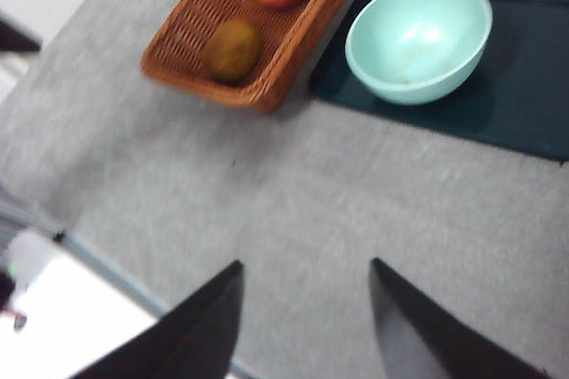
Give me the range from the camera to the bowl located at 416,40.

Roughly 0.418 metres

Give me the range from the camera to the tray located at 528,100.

Roughly 0.358 metres

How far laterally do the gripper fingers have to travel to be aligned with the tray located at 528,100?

Right by 0.187 metres

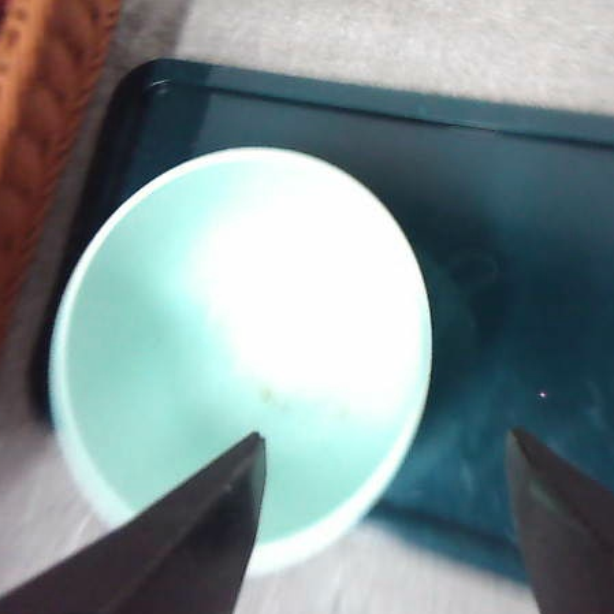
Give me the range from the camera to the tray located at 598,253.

Roughly 0.215 metres

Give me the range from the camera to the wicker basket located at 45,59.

Roughly 0.233 metres

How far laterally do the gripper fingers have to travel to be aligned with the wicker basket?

Left by 0.127 metres

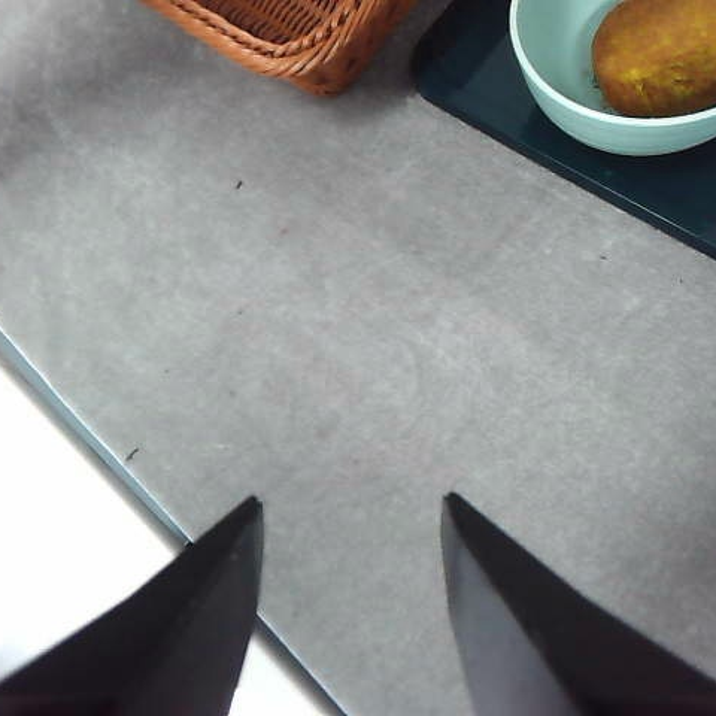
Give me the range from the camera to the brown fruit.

Roughly 0.279 metres

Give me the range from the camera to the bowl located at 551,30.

Roughly 0.318 metres

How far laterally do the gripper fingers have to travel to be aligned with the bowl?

Right by 0.094 metres

